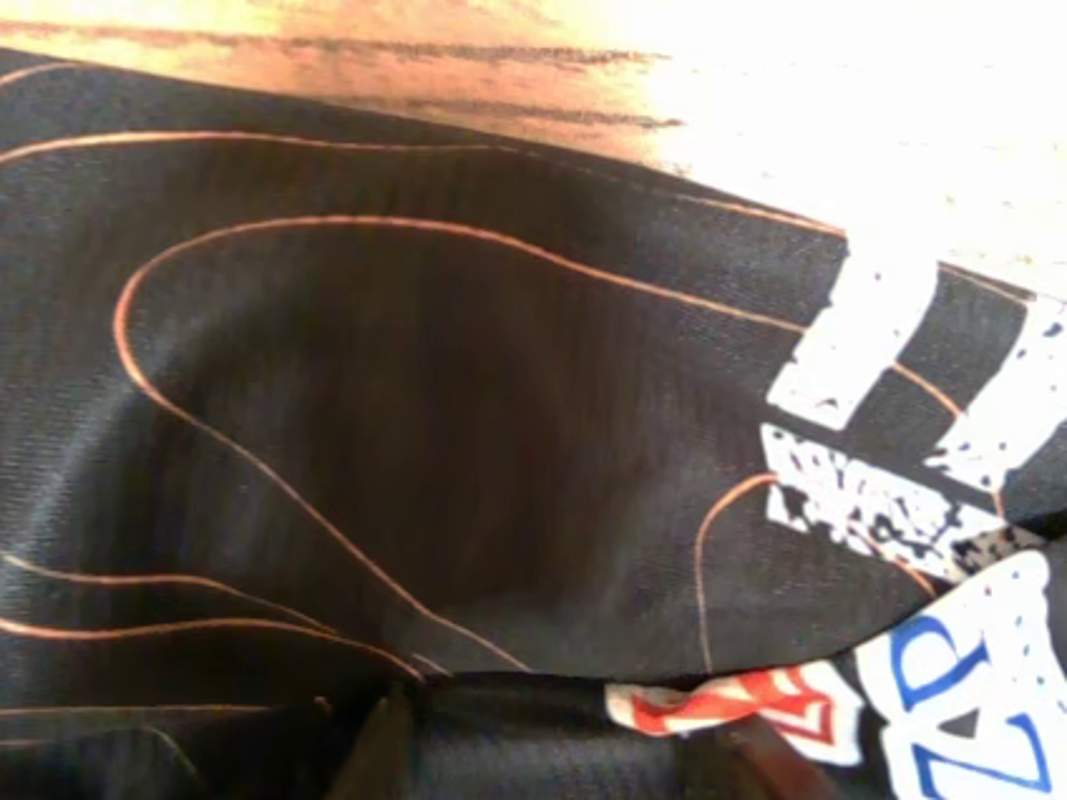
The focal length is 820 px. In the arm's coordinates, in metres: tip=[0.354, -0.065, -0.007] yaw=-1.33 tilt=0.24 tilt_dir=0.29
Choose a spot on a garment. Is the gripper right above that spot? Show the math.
Garment: pixel (293, 406)
Going straight down, the gripper lands at: (548, 716)
Gap right in the image ≈ -0.029 m
Gap up in the image ≈ 0.037 m
Image right, in the arm's axes = (cos(yaw), sin(yaw)) = (cos(-1.33), sin(-1.33)) = (0.238, -0.971)
Image up, in the arm's axes = (-sin(yaw), cos(yaw)) = (0.971, 0.238)
Move = gap right · image right + gap up · image up = -0.029 · (0.238, -0.971) + 0.037 · (0.971, 0.238) = (0.029, 0.037) m
New position = tip + move = (0.354, -0.065) + (0.029, 0.037) = (0.383, -0.028) m
Length of the move = √(0.029² + 0.037²) = 0.047 m
Lined up (within 0.02 m)? 0.047 ≥ 0.02, so no
